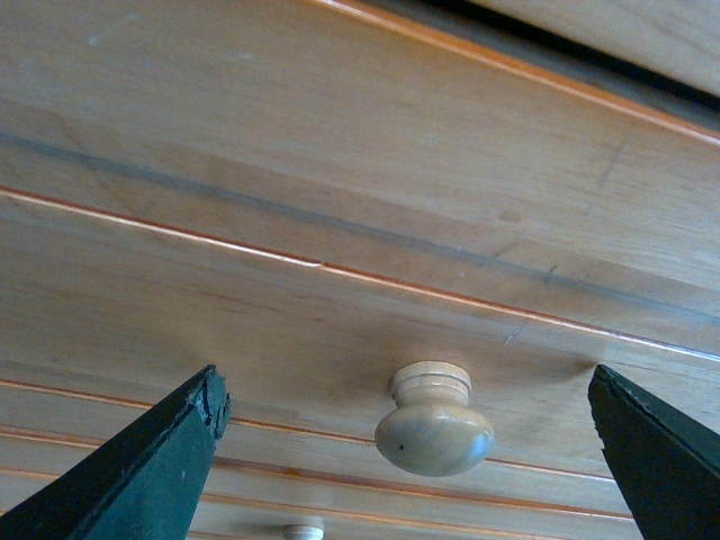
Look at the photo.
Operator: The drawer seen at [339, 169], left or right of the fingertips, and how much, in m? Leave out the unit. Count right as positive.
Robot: -0.011
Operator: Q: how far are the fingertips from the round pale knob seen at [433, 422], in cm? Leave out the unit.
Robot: 1.5
